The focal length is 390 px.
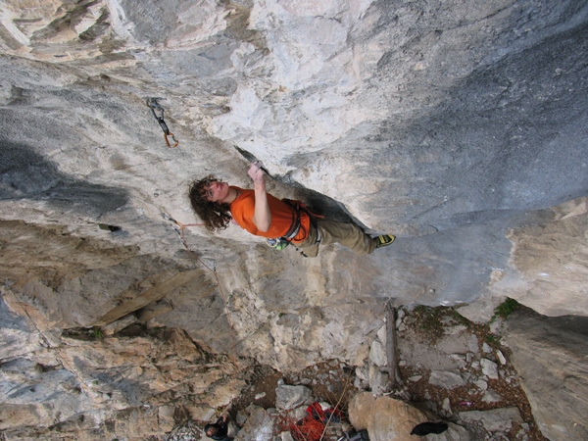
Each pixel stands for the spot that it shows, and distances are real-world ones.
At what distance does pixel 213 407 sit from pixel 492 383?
15.1ft

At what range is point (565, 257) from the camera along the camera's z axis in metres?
3.03

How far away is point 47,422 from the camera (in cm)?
616

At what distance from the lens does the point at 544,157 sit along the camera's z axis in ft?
7.10

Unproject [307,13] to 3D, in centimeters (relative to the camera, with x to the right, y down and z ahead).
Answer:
(5, -84, 156)

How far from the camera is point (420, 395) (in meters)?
5.23

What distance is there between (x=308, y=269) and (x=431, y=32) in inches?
145

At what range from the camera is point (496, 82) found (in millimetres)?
1838

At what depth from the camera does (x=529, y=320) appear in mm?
4434

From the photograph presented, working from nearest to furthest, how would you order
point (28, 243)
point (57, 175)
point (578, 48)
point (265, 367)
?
point (578, 48) < point (57, 175) < point (28, 243) < point (265, 367)

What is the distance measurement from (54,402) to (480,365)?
20.5 ft

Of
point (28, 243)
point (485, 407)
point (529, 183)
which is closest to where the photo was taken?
point (529, 183)

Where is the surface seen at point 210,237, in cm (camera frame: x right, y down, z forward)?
(-94, 19, 434)

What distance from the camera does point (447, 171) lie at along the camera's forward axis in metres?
2.38

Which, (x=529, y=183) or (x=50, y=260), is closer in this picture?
(x=529, y=183)

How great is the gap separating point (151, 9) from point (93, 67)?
57 centimetres

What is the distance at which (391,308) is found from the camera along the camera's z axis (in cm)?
544

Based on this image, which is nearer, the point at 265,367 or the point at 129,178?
the point at 129,178

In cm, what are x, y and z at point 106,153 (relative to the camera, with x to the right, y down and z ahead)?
(-139, -50, 286)

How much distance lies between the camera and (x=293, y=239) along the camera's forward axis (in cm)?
322

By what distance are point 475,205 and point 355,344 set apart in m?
3.94

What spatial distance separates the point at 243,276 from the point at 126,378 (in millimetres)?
2496

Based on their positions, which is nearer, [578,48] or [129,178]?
[578,48]
